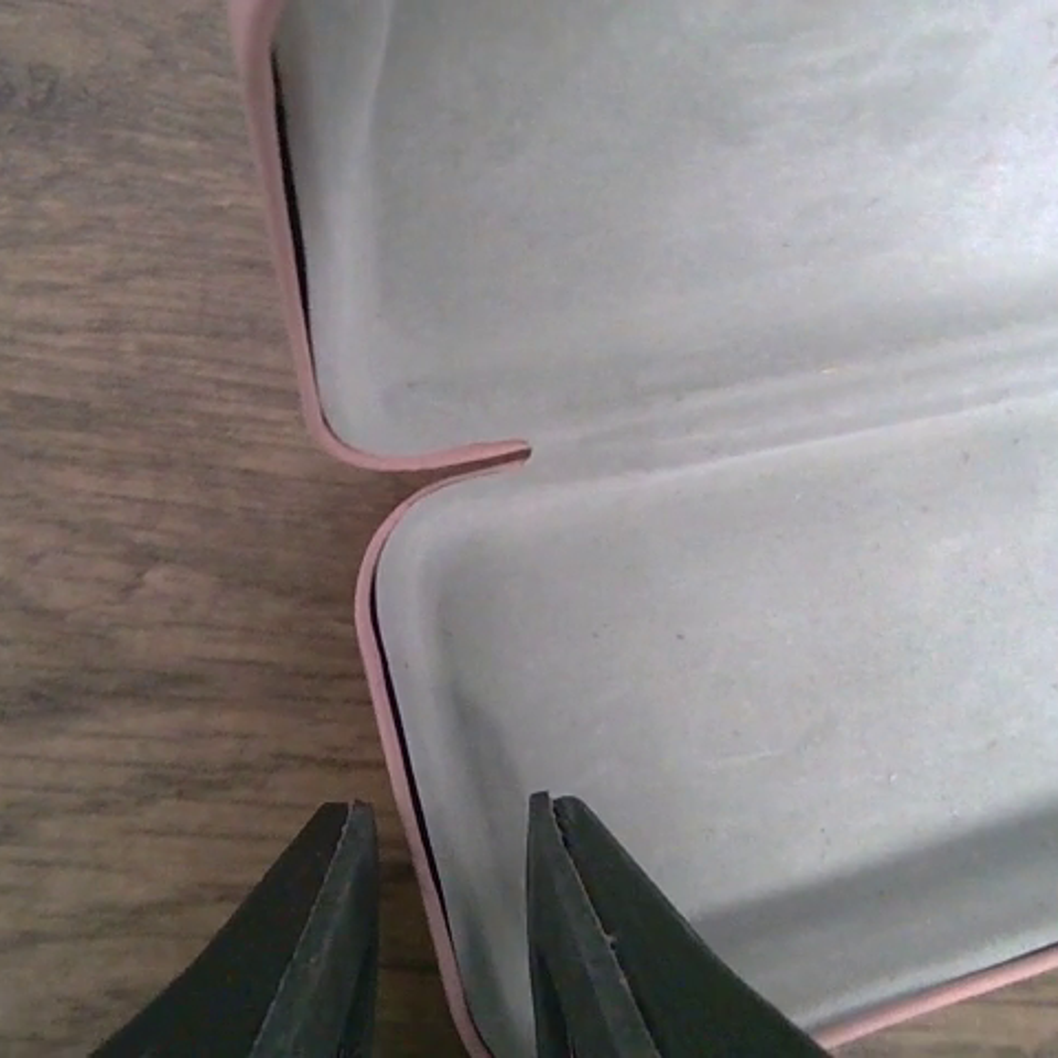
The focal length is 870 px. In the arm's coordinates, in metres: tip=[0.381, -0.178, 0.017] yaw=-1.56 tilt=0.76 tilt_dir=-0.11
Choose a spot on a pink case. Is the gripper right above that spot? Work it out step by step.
Pink case: at (770, 331)
Going straight down, the gripper lands at: (447, 849)
Error right in the image ≈ 0.049 m
Error up in the image ≈ 0.071 m
Image right, in the arm's axes = (cos(yaw), sin(yaw)) = (cos(-1.56), sin(-1.56)) = (0.011, -1.000)
Image up, in the arm's axes = (-sin(yaw), cos(yaw)) = (1.000, 0.011)
Move = error right × image right + error up × image up = 0.049 × (0.011, -1.000) + 0.071 × (1.000, 0.011) = (0.072, -0.048) m
Goal = tip + move = (0.381, -0.178) + (0.072, -0.048) = (0.453, -0.226) m
Length of the move = √(0.072² + (-0.048)²) = 0.087 m
Lined up (within 0.02 m)? 0.087 ≥ 0.02, so no
